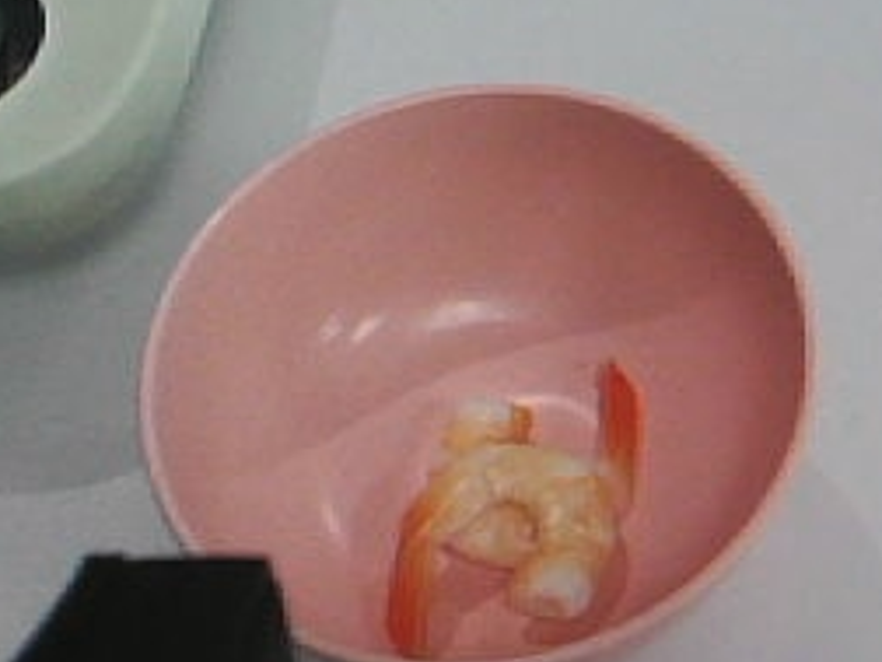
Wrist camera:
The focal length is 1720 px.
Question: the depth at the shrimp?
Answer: 36.9 centimeters

